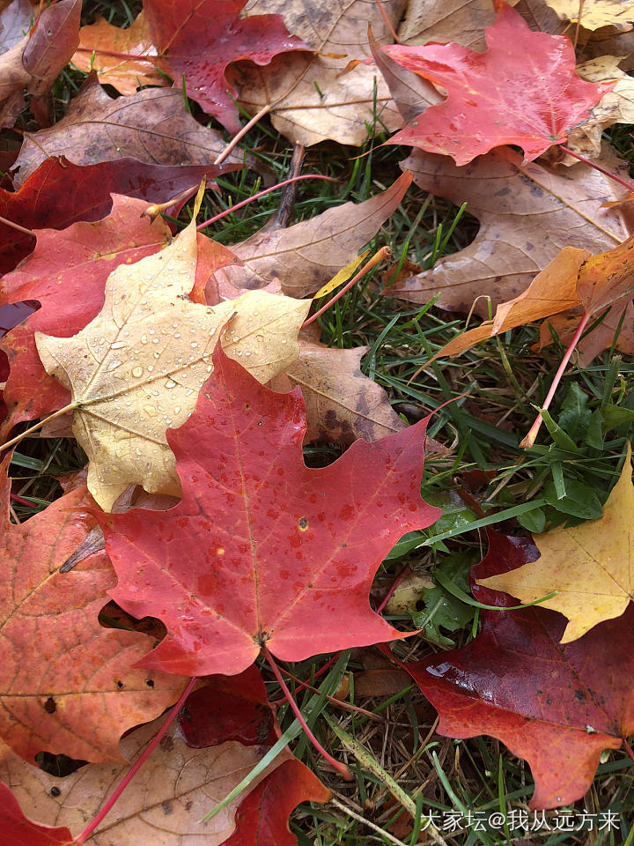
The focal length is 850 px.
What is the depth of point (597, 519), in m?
0.299
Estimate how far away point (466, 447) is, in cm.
33.0
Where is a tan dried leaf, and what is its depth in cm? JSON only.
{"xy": [158, 363], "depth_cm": 28.1}
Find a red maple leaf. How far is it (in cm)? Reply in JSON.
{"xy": [265, 533], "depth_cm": 26.9}
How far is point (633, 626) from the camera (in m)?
0.287
